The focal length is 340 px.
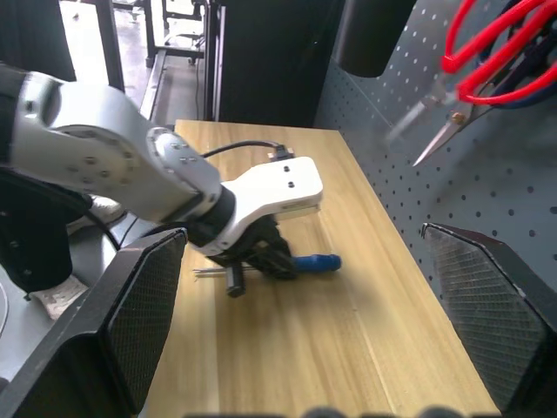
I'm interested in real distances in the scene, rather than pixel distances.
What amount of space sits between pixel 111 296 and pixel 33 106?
0.538ft

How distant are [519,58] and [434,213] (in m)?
0.170

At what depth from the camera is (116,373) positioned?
0.064 m

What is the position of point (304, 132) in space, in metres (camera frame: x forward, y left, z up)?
(0.608, -0.055, 0.135)

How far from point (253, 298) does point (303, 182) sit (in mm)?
131

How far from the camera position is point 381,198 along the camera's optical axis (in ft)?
1.547

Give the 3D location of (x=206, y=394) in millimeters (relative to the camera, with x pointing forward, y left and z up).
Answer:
(263, 51, -143)

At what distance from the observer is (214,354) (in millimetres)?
287

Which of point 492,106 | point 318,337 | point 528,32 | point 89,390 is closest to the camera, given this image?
point 89,390

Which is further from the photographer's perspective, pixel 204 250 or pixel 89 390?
pixel 204 250

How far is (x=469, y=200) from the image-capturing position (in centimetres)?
31.6

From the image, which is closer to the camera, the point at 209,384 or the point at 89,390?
the point at 89,390

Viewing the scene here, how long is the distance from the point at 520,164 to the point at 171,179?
0.864ft

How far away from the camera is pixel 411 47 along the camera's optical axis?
1.329 feet

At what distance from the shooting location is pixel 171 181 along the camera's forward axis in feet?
0.724

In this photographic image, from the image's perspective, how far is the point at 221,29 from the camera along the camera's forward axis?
681mm

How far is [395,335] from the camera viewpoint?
0.323 m

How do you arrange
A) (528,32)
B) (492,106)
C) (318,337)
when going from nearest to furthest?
(528,32) → (492,106) → (318,337)

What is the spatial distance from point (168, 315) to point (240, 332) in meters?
0.231

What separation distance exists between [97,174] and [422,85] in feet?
1.143

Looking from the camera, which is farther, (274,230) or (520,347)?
(274,230)

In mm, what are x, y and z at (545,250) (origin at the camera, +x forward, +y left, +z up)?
(246, -198, -30)

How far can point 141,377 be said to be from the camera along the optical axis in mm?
72
